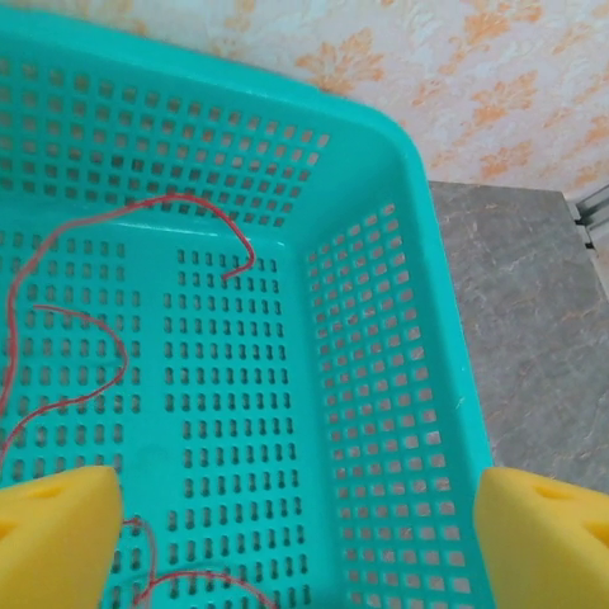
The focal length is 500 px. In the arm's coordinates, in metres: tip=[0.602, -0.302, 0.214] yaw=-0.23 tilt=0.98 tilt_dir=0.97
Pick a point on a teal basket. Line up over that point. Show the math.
Teal basket: at (292, 432)
Going straight down, the gripper lands at: (122, 518)
Gap right in the image ~ 0.092 m
Gap up in the image ~ 0.049 m
Image right, in the arm's axes = (cos(yaw), sin(yaw)) = (cos(-0.23), sin(-0.23)) = (0.974, -0.228)
Image up, in the arm's axes = (-sin(yaw), cos(yaw)) = (0.228, 0.974)
Move = gap right * image right + gap up * image up = 0.092 * (0.974, -0.228) + 0.049 * (0.228, 0.974) = (0.101, 0.027) m
New position = tip + move = (0.602, -0.302) + (0.101, 0.027) = (0.703, -0.275) m
Distance to move = sqrt(0.101**2 + 0.027**2) = 0.105 m
Lined up before the move (within 0.02 m)? 0.105 >= 0.02, so no
